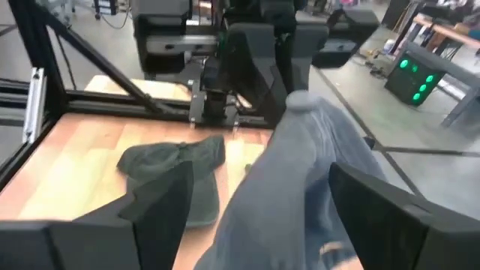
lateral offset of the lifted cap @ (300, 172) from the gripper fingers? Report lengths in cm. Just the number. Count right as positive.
1.6
